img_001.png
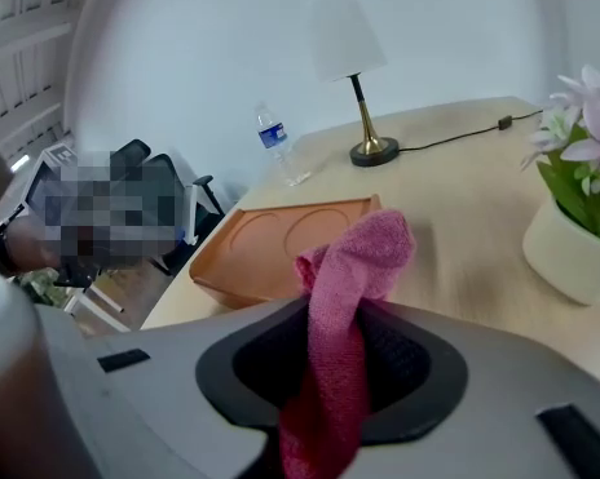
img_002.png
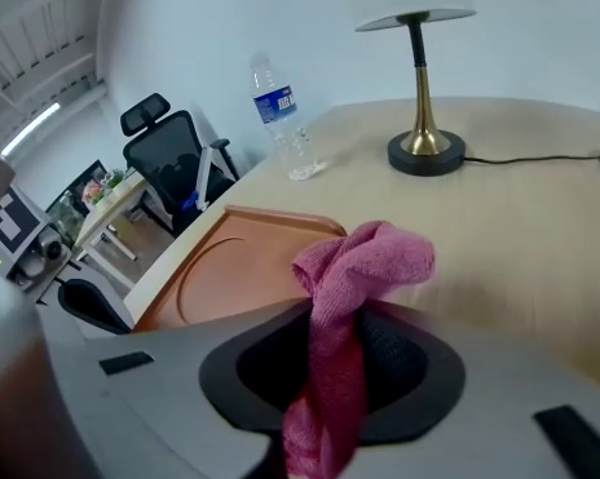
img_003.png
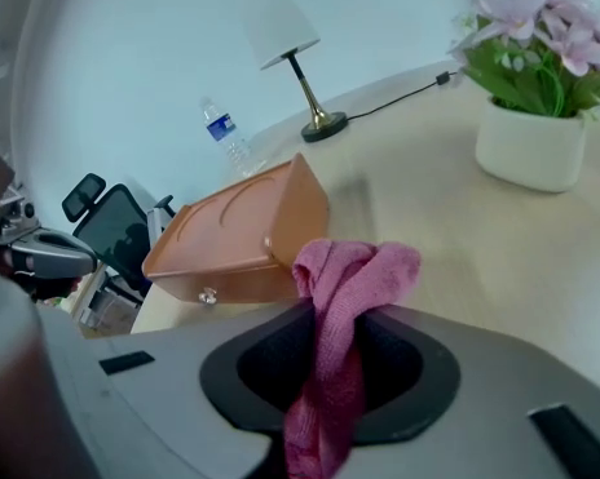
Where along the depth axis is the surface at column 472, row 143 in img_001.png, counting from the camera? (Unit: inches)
The estimated depth of the surface at column 472, row 143 in img_001.png from the camera is 11.8 in.
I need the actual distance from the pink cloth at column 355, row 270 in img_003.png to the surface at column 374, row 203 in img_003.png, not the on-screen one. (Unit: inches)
The surface at column 374, row 203 in img_003.png lies at a distance from the pink cloth at column 355, row 270 in img_003.png of about 5.7 in.
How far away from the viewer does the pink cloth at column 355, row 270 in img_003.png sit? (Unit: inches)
The pink cloth at column 355, row 270 in img_003.png sits 4.1 in from the camera.
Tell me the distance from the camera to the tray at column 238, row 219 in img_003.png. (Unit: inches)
The distance from the camera to the tray at column 238, row 219 in img_003.png is 8.2 in.
